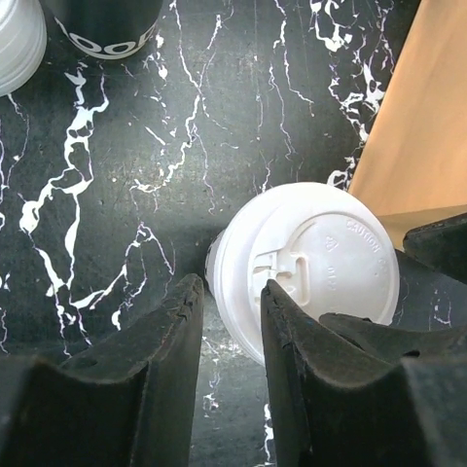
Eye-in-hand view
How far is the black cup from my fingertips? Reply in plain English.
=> About 17.1 centimeters straight-line.
